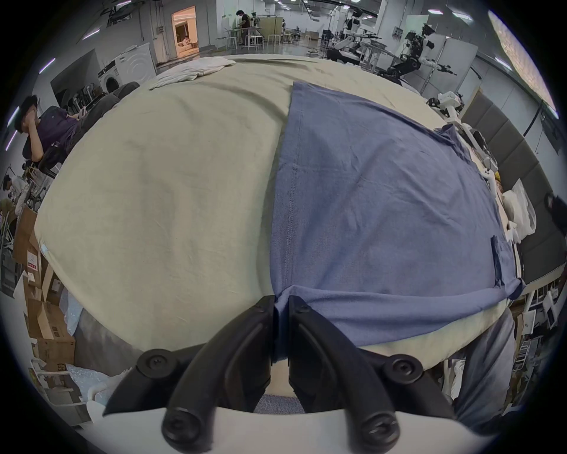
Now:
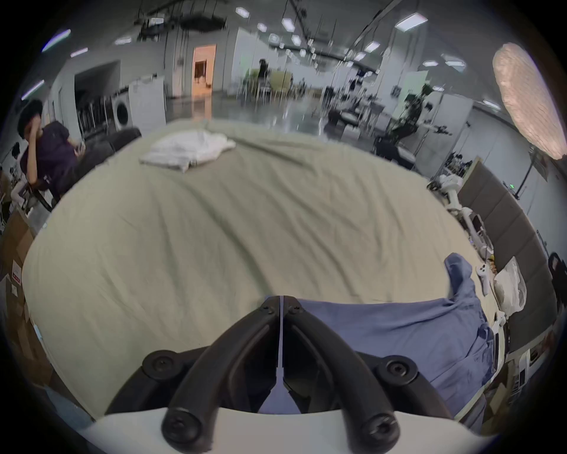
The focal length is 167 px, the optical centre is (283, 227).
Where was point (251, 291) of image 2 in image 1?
[258, 107]
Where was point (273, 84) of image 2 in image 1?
[264, 33]
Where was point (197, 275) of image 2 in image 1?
[212, 107]
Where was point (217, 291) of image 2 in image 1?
[229, 110]
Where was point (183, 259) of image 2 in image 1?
[200, 105]
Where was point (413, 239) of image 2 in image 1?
[408, 114]
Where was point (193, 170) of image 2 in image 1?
[202, 76]
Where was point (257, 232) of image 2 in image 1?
[262, 87]
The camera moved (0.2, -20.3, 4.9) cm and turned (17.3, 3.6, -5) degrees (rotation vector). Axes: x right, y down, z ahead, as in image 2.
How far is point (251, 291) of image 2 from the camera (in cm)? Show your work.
Same point in image 1: (258, 107)
Lens distortion: too large to triangulate
Estimated depth ≈ 20.9 cm
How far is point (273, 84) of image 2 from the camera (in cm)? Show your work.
Same point in image 1: (264, 33)
Lens distortion: too large to triangulate
Estimated depth ≈ 451.7 cm
